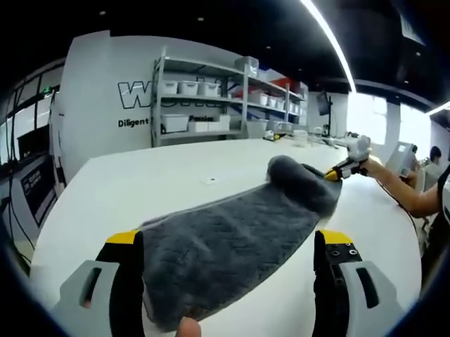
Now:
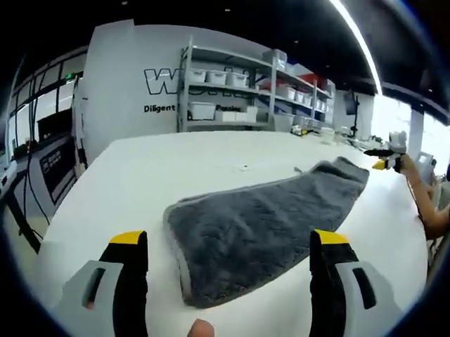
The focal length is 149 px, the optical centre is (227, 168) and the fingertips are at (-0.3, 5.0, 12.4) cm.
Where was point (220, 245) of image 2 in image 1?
[179, 269]
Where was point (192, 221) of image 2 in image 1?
[153, 245]
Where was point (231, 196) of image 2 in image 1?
[191, 215]
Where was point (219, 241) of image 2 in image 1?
[178, 265]
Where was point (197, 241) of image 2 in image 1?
[157, 266]
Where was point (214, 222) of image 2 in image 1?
[173, 246]
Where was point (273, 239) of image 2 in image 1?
[235, 258]
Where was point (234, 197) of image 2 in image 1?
[193, 216]
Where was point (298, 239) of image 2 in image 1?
[263, 255]
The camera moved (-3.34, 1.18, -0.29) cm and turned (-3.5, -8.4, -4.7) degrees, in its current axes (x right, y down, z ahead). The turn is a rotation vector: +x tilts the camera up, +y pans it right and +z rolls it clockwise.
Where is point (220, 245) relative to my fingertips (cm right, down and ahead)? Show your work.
In image 1: (179, 269)
Lens distortion: too large to triangulate
Depth by eye ~ 14.7 cm
Right of the camera ~ -0.8 cm
Down from the camera ~ 8.4 cm
From the fingertips = (right, down, depth) - fingertips = (-0.8, 8.4, 14.7) - (-0.3, 5.0, 12.4) = (-0.5, 3.4, 2.3) cm
Between the fingers? no
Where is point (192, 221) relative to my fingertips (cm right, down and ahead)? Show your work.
In image 1: (153, 245)
Lens distortion: too large to triangulate
Depth by eye ~ 18.0 cm
Right of the camera ~ -4.6 cm
Down from the camera ~ 6.8 cm
From the fingertips = (right, down, depth) - fingertips = (-4.6, 6.8, 18.0) - (-0.3, 5.0, 12.4) = (-4.3, 1.8, 5.6) cm
Between the fingers? no
